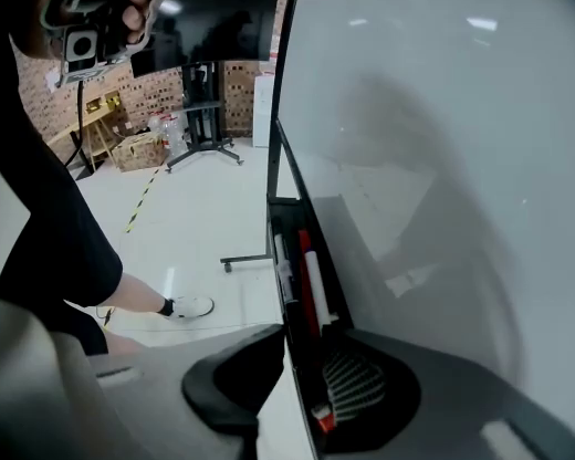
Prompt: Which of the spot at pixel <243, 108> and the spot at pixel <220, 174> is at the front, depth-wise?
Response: the spot at pixel <220, 174>

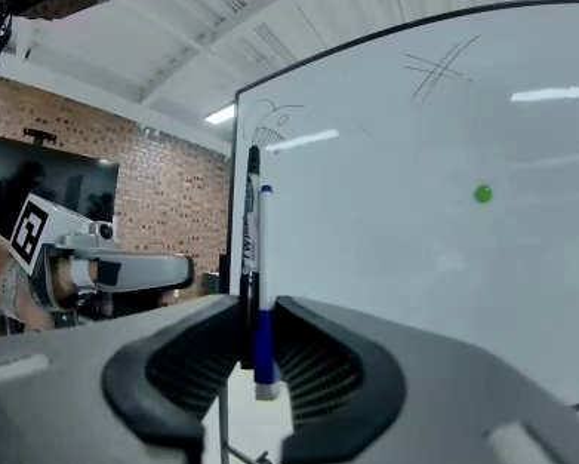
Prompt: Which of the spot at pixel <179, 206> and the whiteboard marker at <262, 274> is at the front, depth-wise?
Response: the whiteboard marker at <262, 274>

